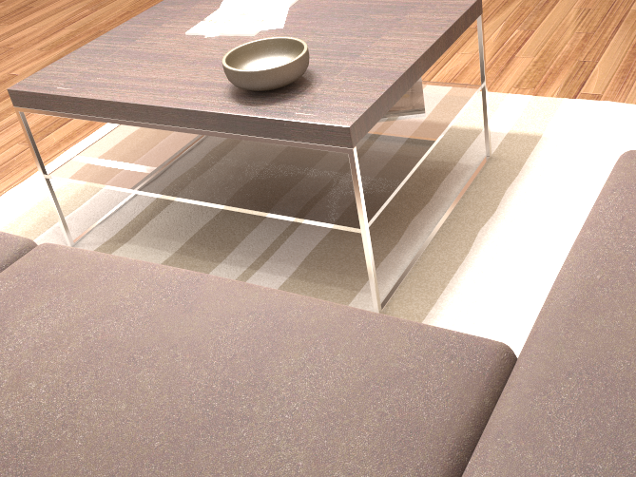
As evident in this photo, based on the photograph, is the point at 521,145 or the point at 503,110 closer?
the point at 521,145

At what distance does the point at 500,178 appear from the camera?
2.64 m

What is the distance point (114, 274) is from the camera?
1.55m

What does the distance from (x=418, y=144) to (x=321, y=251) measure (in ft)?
1.38

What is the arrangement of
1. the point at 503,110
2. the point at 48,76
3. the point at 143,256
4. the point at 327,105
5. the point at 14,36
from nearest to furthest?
1. the point at 327,105
2. the point at 48,76
3. the point at 143,256
4. the point at 503,110
5. the point at 14,36

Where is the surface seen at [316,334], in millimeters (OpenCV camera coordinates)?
(-2, 148, 1306)

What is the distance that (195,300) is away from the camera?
1.43 m

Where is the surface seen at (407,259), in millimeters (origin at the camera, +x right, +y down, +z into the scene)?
(252, 60, 2369)

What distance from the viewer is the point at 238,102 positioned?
2089mm

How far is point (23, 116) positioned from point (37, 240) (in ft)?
1.59

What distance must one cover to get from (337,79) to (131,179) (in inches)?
28.6

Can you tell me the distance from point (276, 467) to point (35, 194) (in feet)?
7.32

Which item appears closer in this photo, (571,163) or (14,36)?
(571,163)

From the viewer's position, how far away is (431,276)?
2.29 meters

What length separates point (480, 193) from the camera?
102 inches

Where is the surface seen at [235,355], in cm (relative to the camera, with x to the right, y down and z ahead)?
(-12, 18, 128)

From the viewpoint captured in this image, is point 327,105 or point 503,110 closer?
point 327,105

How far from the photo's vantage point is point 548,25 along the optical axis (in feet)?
11.9

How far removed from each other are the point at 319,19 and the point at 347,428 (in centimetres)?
164

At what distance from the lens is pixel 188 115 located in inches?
83.2

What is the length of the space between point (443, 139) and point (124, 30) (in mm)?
1124

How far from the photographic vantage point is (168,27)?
2655mm

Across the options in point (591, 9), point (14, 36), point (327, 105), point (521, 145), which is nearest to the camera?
point (327, 105)
